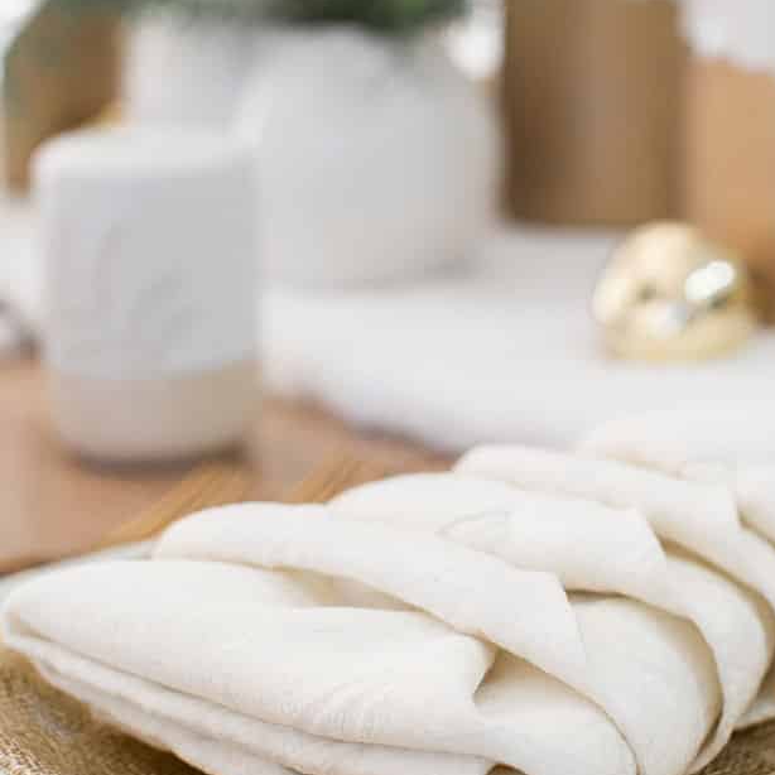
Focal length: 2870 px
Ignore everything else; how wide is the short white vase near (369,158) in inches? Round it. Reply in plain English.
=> 3 inches wide.
